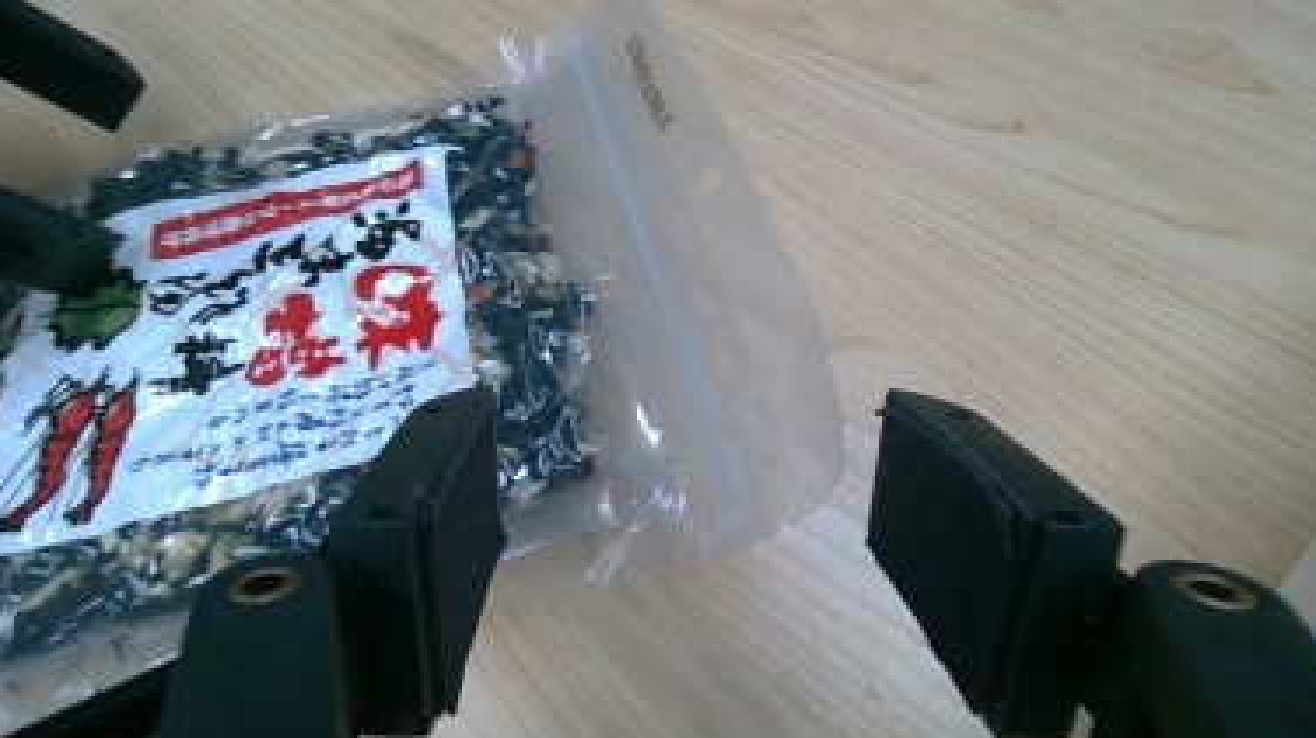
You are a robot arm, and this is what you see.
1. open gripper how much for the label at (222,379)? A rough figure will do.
About 12 cm
